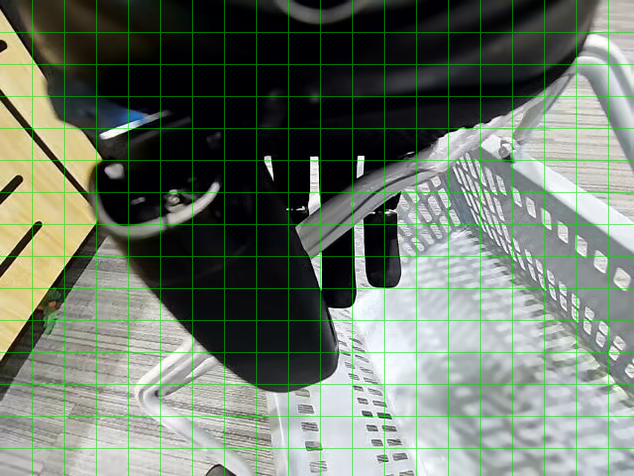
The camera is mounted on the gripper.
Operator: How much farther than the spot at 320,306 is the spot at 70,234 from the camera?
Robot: Depth difference is 65.1 cm.
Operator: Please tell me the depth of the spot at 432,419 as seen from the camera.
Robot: Maybe 31.9 cm.
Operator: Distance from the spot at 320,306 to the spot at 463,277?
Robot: That's roughly 34.7 cm.
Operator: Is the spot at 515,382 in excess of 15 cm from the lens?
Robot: Yep
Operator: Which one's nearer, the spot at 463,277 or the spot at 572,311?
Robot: The spot at 572,311 is nearer.
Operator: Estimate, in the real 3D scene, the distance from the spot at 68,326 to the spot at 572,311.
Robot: Roughly 95.9 cm.
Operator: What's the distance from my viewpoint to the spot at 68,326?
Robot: 72.8 cm from the camera.
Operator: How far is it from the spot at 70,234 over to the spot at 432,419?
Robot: About 85.9 cm apart.
